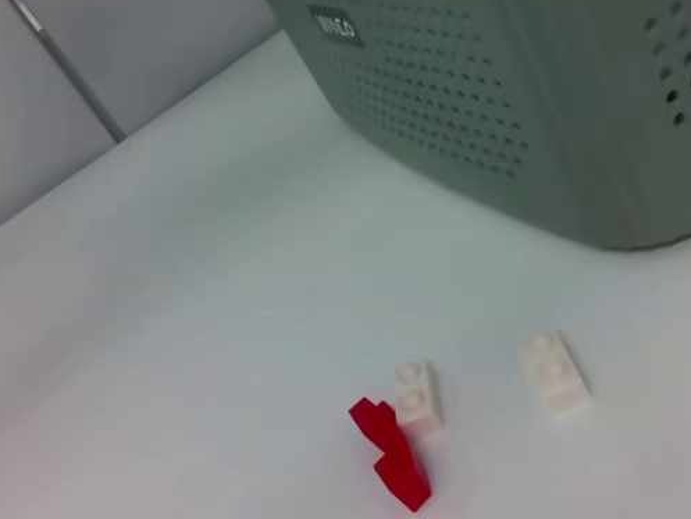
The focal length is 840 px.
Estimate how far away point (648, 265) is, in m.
0.343
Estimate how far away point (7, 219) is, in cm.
79.6
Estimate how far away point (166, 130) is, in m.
0.765
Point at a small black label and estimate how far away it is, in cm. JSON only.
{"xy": [332, 21], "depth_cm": 43.1}
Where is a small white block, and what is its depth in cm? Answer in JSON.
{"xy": [420, 420], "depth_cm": 32.4}
